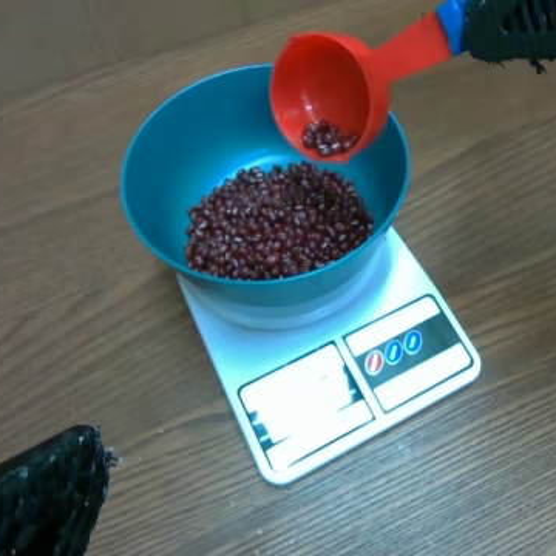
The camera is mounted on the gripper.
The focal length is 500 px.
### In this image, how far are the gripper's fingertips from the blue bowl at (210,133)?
Something like 0.301 m.

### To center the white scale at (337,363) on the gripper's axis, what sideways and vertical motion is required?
You'd move 0.008 m to the left and 0.114 m down.

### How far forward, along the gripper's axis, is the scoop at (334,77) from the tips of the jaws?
I'd say 0.206 m.

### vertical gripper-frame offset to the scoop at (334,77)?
Just 0.052 m up.

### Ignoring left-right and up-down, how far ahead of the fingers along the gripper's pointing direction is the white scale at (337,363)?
Around 0.189 m forward.

